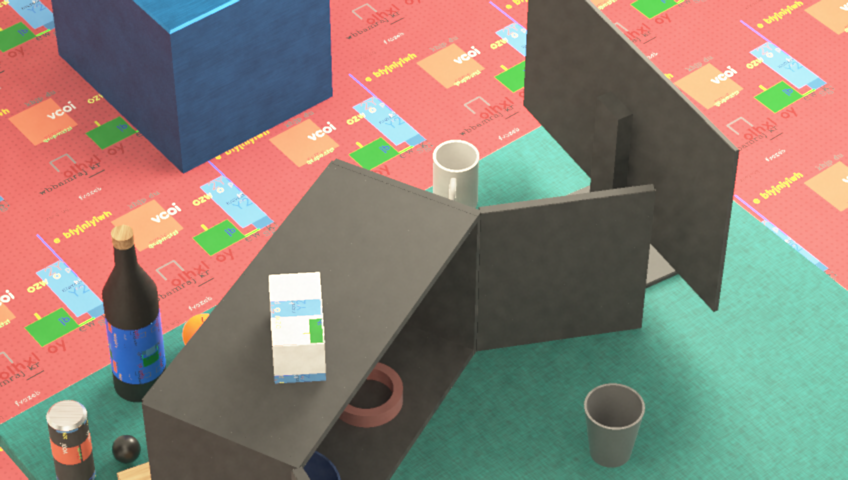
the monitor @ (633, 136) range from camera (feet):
11
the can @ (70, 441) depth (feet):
10
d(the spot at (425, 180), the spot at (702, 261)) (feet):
5
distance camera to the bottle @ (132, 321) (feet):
11
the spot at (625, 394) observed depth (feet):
11
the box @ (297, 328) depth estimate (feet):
10
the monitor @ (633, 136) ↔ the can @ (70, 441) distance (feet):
3
